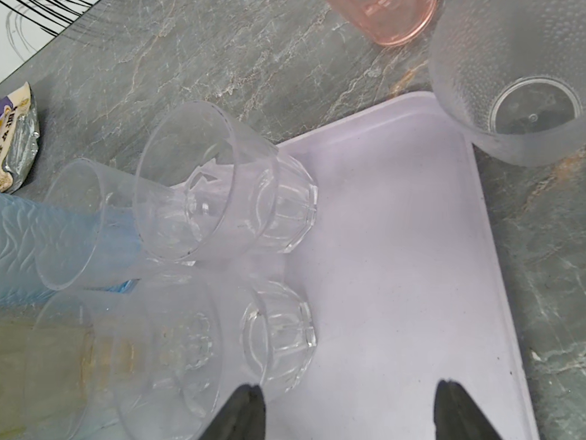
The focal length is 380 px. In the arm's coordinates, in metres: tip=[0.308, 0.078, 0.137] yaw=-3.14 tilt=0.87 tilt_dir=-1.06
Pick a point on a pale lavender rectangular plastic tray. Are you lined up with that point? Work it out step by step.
Pale lavender rectangular plastic tray: pixel (394, 266)
Going straight down, the gripper lands at: (466, 349)
Gap right in the image ≈ -0.041 m
Gap up in the image ≈ 0.041 m
Image right, in the arm's axes = (cos(yaw), sin(yaw)) = (cos(-3.14), sin(-3.14)) = (-1.000, -0.002)
Image up, in the arm's axes = (-sin(yaw), cos(yaw)) = (0.002, -1.000)
Move = gap right × image right + gap up × image up = -0.041 × (-1.000, -0.002) + 0.041 × (0.002, -1.000) = (0.041, -0.041) m
Goal = tip + move = (0.308, 0.078) + (0.041, -0.041) = (0.349, 0.037) m
Distance to move = √(0.041² + (-0.041)²) = 0.058 m
Lined up (within 0.02 m)? 0.058 ≥ 0.02, so no
